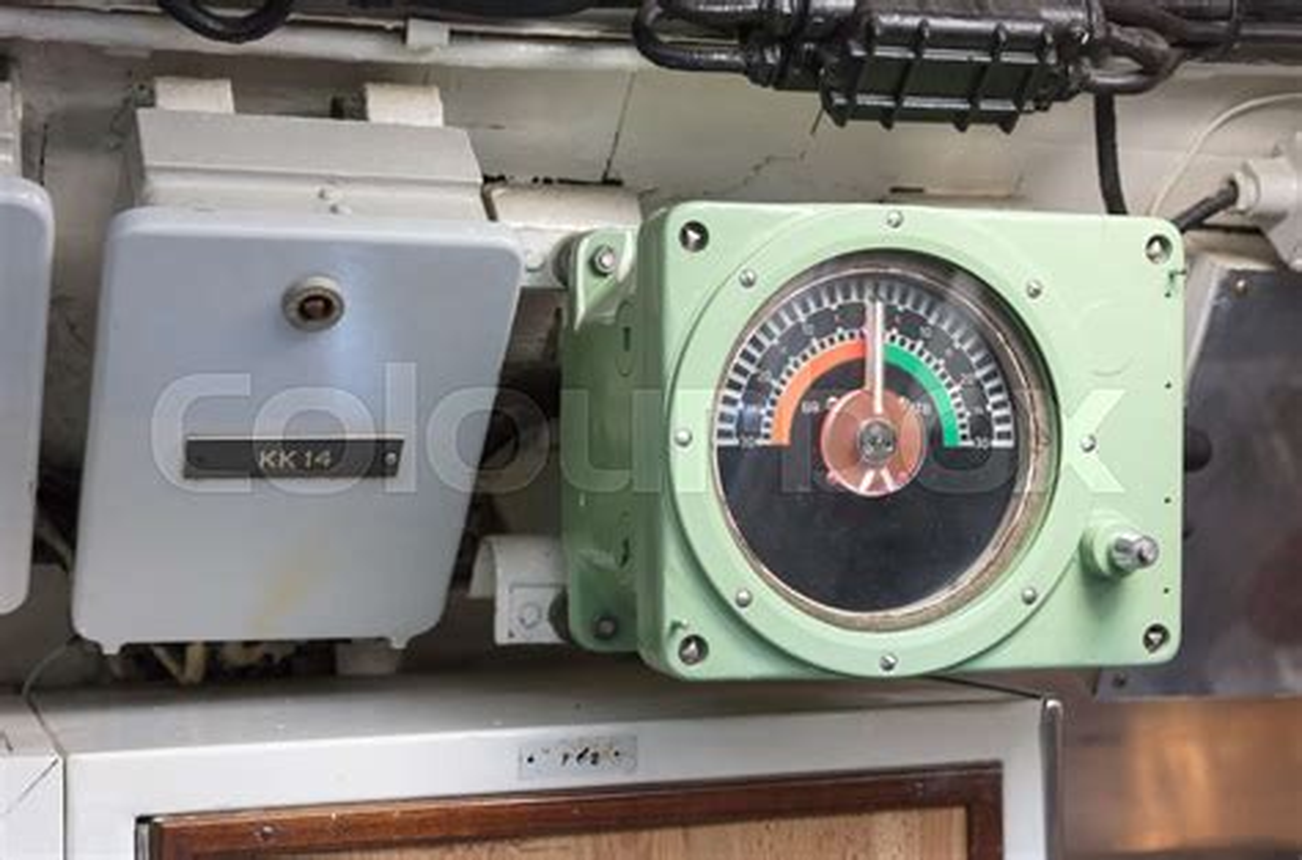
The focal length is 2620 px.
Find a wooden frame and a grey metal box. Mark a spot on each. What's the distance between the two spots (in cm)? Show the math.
Wooden frame: at (589, 814), depth ≈ 141.8 cm
Grey metal box: at (289, 391), depth ≈ 141.5 cm
Difference in the image plane ≈ 28.1 cm
Depth difference = 141.8 − 141.5 = 0.3 cm
Total distance = √(difference in the image plane² + depth difference²) = √(28.1² + 0.3²) = 28.1 cm
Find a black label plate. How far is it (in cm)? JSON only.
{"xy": [292, 457], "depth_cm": 144.0}
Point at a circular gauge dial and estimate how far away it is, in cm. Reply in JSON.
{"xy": [880, 440], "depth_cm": 137.7}
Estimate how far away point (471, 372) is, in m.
1.45
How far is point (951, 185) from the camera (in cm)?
170.1
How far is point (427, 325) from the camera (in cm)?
140.5
